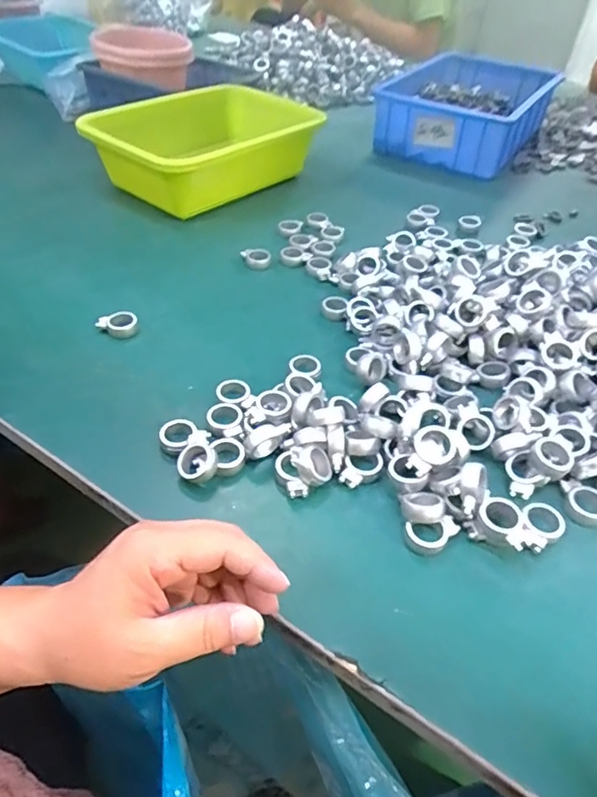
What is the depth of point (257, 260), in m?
0.55
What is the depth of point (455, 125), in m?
0.81
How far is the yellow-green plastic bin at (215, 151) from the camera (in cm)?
66.6
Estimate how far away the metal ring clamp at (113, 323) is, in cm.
46.0
